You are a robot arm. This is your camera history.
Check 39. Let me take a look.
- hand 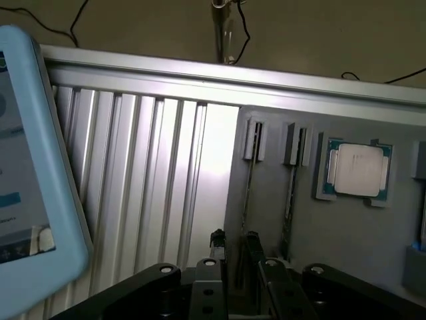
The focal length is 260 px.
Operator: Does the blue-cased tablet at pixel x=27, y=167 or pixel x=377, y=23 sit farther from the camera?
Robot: pixel x=377, y=23
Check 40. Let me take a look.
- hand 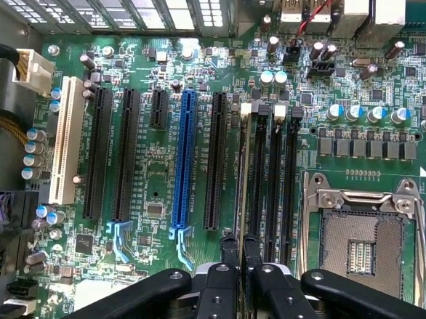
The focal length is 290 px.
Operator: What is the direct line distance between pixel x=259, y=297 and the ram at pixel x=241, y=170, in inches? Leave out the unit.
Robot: 3.9
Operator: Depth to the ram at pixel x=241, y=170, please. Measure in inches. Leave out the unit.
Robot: 7.4
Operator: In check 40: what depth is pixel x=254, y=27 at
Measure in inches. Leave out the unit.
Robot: 7.9
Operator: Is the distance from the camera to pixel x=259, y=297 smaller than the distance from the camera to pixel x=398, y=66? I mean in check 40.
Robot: Yes
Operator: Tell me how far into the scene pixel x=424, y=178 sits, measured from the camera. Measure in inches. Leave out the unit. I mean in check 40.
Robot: 7.1
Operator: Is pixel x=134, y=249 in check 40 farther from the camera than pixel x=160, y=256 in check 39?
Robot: No
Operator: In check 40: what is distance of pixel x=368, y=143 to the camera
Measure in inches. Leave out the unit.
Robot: 7.2
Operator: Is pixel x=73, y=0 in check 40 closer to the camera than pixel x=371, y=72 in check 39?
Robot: Yes
